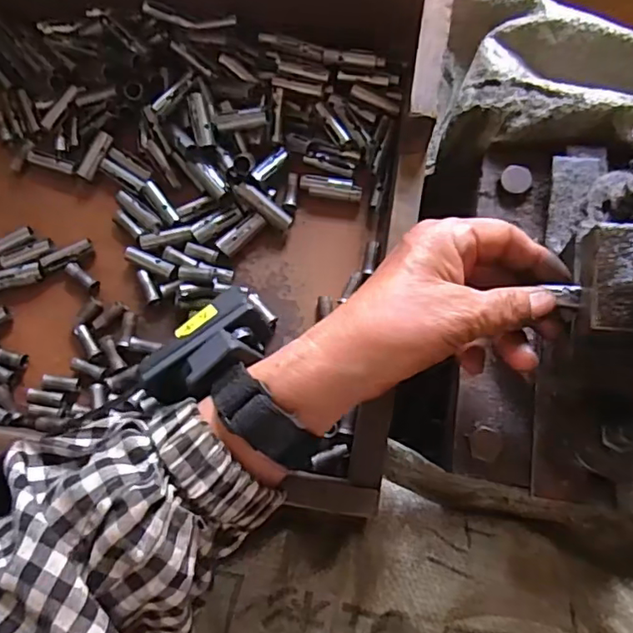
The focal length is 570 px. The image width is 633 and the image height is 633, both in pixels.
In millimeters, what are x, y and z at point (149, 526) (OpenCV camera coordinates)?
(-73, 93, 246)

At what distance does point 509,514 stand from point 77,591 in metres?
0.257

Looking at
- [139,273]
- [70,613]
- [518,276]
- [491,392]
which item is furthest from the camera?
[139,273]

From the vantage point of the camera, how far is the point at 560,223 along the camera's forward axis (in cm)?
34.7

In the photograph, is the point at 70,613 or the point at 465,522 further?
the point at 465,522

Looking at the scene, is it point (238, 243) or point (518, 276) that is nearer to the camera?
point (518, 276)

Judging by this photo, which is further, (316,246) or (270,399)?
(316,246)

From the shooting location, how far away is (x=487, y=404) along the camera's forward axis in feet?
1.131

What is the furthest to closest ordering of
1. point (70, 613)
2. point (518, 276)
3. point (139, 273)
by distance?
point (139, 273) → point (518, 276) → point (70, 613)

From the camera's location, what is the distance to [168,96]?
1.304ft

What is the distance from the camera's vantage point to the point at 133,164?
0.413 meters

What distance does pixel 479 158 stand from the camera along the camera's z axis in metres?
0.387

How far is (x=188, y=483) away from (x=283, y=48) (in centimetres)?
30.7

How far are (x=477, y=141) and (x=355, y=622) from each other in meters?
0.315

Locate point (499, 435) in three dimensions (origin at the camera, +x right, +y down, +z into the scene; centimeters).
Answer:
(10.7, 7.0, 33.5)

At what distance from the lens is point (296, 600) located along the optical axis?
35.6 centimetres

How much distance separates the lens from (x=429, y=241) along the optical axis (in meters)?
0.278

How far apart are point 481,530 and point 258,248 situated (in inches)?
9.34

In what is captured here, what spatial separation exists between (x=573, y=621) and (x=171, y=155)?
39.8cm

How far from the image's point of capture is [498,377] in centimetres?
35.0

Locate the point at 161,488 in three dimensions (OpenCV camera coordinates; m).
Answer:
(-0.069, 0.077, 0.250)

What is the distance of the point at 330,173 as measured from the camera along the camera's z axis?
408 millimetres

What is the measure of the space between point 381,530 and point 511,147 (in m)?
0.256
